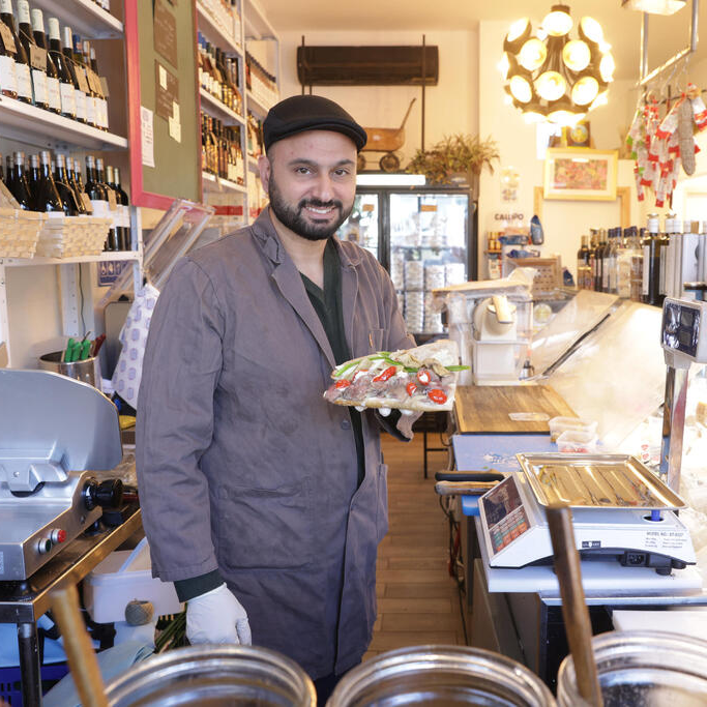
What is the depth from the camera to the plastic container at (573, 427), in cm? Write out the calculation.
Edges: (549, 429), (597, 427)
Physical span parallel to the image plane ~ 16.9 cm
Apparent span = sqrt((597 - 549)**2 + (429 - 427)**2) = 48 px
Focal length ~ 750 px
Distance from the camera = focal length * physical span / apparent span = 750 * 16.9 / 48 = 264.1 cm
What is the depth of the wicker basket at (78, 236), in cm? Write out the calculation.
Edges: (40, 235), (108, 236)
Physical span parallel to the image plane ~ 22.7 cm
Apparent span = sqrt((108 - 40)**2 + (236 - 235)**2) = 68 px
Distance from the camera = focal length * physical span / apparent span = 750 * 22.7 / 68 = 250.4 cm
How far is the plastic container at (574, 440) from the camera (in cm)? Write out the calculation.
Edges: (555, 440), (597, 441)
Physical span parallel to the image plane ~ 13.8 cm
Apparent span = sqrt((597 - 555)**2 + (441 - 440)**2) = 42 px
Distance from the camera = focal length * physical span / apparent span = 750 * 13.8 / 42 = 246.4 cm
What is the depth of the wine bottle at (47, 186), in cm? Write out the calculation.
Edges: (46, 152), (50, 212)
Physical span parallel to the image plane ~ 23.3 cm
Apparent span = sqrt((50 - 46)**2 + (212 - 152)**2) = 60 px
Distance from the camera = focal length * physical span / apparent span = 750 * 23.3 / 60 = 291.2 cm
